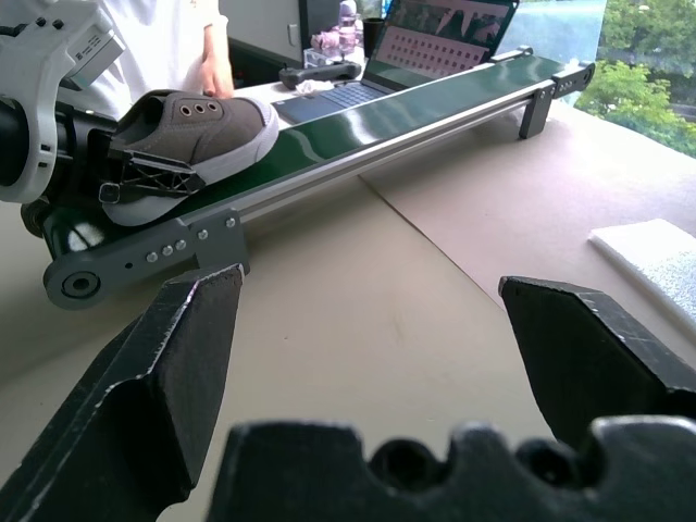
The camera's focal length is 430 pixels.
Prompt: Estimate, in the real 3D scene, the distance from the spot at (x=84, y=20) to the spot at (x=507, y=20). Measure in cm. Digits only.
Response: 60.1

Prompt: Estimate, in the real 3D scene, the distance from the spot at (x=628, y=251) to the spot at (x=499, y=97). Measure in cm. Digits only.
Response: 19.1

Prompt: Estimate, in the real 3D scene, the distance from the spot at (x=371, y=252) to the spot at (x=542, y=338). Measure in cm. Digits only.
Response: 30.9

